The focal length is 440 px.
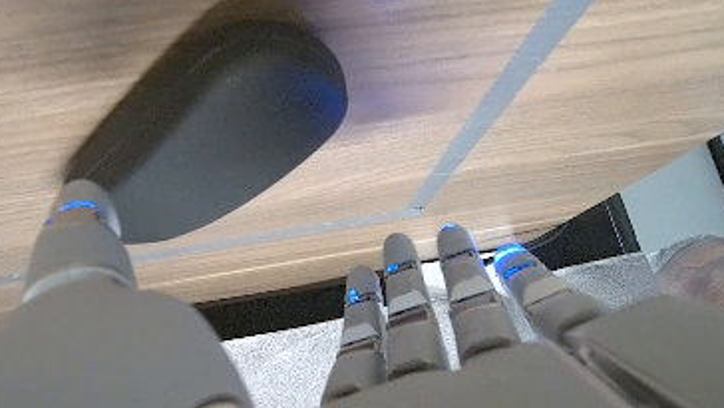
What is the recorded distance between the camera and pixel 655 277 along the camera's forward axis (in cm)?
66.8

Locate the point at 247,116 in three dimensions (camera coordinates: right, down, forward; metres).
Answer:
(-0.042, -0.028, 0.158)

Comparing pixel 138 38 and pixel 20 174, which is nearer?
pixel 138 38

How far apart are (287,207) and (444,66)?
15.2 cm

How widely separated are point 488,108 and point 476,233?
0.270m

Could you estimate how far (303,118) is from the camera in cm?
16.9

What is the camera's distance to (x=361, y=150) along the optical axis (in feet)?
0.868

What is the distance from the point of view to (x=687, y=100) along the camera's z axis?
312 mm

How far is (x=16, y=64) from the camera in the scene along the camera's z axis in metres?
0.143

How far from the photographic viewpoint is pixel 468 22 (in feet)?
0.625

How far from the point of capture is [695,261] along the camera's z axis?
0.711m

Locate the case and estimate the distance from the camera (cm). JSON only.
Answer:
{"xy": [217, 126], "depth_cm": 15.7}

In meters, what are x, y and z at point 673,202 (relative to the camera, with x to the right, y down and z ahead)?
(1.071, 0.011, 1.758)

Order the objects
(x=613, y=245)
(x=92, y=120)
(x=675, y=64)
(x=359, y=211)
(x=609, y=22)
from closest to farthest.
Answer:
(x=92, y=120), (x=609, y=22), (x=675, y=64), (x=359, y=211), (x=613, y=245)

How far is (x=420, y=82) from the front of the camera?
219 millimetres

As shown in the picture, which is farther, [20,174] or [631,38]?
[631,38]

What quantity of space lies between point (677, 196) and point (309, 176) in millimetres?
1863

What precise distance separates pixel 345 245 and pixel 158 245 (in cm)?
18.5
